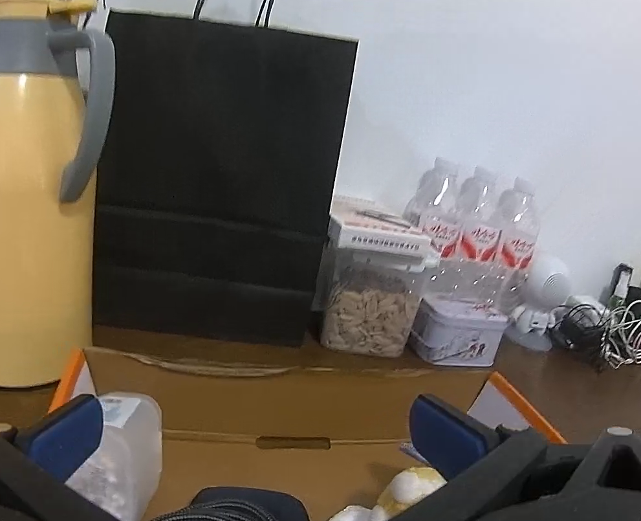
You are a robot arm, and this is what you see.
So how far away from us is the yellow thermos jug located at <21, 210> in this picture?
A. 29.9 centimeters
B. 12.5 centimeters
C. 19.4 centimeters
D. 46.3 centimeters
A
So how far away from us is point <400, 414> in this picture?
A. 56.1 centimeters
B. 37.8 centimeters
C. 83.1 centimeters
B
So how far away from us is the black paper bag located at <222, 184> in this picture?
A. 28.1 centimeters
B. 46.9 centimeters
B
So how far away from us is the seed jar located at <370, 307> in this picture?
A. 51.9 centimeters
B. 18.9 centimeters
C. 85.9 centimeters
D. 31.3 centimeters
A
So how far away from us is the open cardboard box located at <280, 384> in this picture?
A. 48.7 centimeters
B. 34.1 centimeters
B
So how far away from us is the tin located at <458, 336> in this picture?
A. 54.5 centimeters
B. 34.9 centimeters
A
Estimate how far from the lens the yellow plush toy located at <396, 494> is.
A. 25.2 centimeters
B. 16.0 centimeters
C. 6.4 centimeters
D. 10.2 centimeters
A
